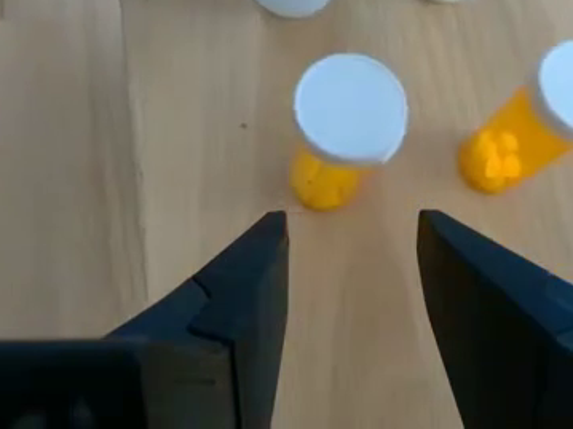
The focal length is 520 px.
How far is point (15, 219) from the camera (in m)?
0.30
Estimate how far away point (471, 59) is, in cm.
19.3
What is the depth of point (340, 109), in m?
0.12
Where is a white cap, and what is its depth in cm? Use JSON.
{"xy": [350, 93], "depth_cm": 12.0}
